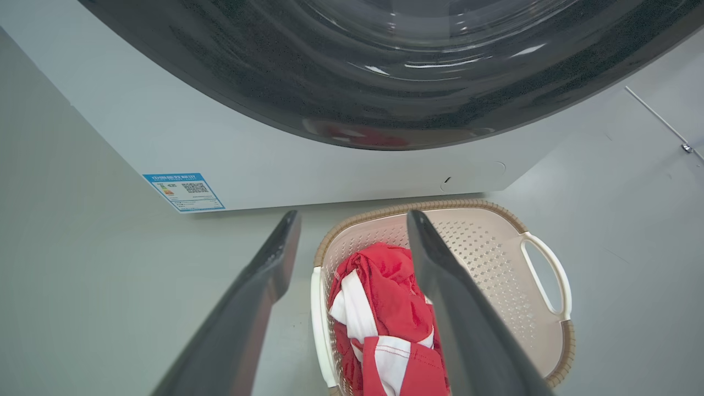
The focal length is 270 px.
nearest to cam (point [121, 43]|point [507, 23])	point [121, 43]
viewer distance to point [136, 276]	0.40 m
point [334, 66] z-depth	0.22 m
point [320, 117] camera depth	0.26 m
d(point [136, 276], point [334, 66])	0.43 m
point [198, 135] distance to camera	0.29 m
